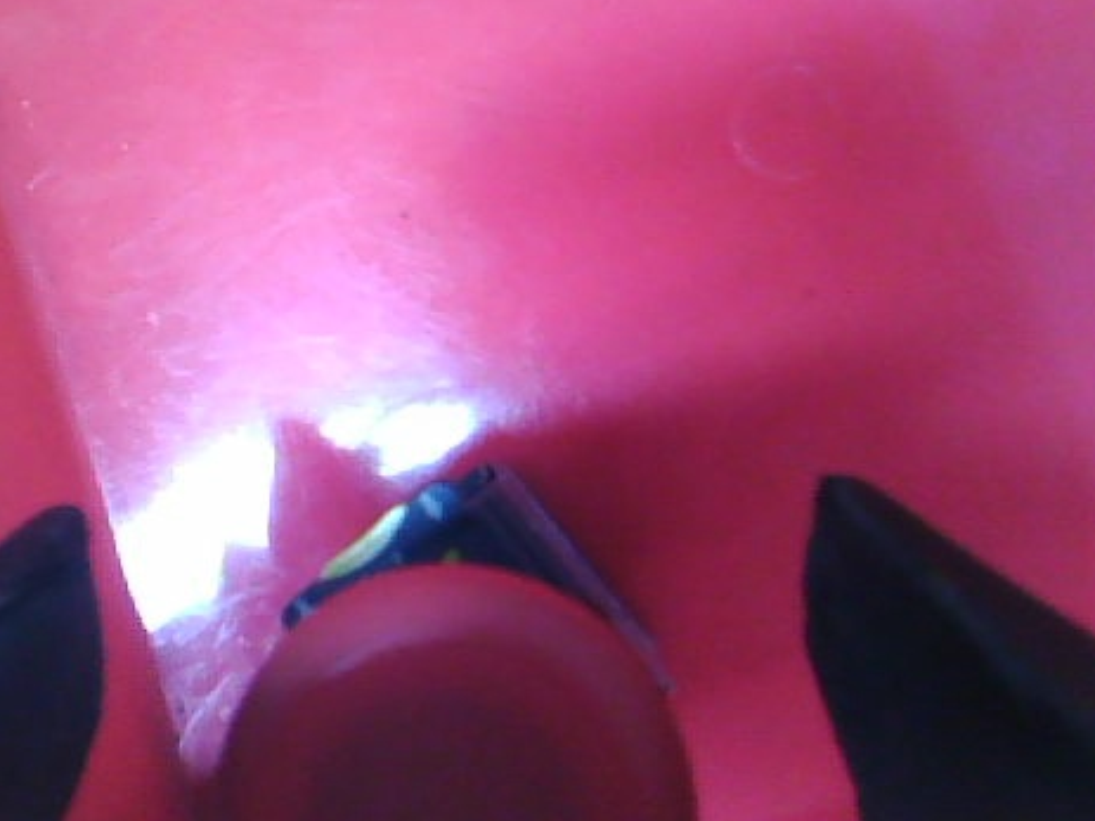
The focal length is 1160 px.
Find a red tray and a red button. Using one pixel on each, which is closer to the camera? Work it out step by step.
Red tray: pixel (521, 83), depth ≈ 17.0 cm
Red button: pixel (450, 732), depth ≈ 8.5 cm
Depths: 8.5 < 17.0
Closer: red button
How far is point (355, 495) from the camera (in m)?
0.168
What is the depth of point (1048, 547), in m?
0.160
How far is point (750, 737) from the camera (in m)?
0.161
